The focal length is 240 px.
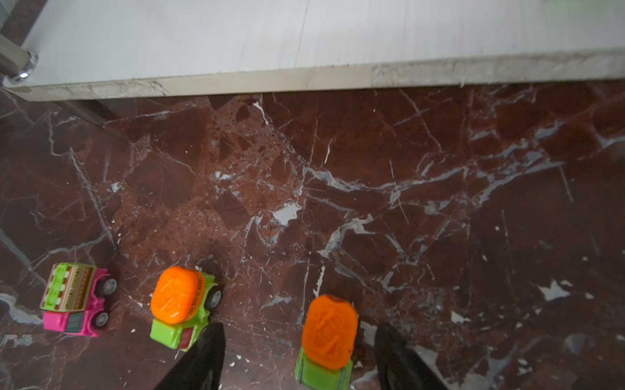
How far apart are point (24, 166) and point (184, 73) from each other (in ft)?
0.89

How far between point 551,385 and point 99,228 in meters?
0.33

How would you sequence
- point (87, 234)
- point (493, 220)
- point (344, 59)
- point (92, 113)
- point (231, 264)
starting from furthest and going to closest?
point (92, 113), point (87, 234), point (231, 264), point (493, 220), point (344, 59)

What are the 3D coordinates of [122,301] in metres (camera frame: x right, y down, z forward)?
(-0.151, 0.080, 0.180)

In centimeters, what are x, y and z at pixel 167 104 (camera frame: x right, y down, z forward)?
(-14.9, -8.7, 23.6)

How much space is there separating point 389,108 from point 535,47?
8.6 centimetres

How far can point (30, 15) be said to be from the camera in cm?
36.0

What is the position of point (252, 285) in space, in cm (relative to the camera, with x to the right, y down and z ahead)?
(-4.3, 6.0, 16.6)

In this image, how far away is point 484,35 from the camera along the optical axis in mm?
116

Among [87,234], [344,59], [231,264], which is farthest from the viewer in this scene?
[87,234]

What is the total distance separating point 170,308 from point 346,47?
0.554 feet

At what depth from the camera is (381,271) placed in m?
0.15

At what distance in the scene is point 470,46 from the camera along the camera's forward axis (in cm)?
11.5

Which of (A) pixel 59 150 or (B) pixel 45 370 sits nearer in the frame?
(B) pixel 45 370

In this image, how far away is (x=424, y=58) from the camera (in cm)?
11.8

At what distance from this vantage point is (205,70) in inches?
5.70

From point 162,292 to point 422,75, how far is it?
18.3 centimetres

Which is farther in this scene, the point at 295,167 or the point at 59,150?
the point at 59,150

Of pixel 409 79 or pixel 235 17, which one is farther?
pixel 235 17

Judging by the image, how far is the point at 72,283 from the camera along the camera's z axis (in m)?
0.16

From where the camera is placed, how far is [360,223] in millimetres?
165

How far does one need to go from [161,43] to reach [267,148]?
0.10 meters

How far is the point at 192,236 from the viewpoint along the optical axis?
185 mm
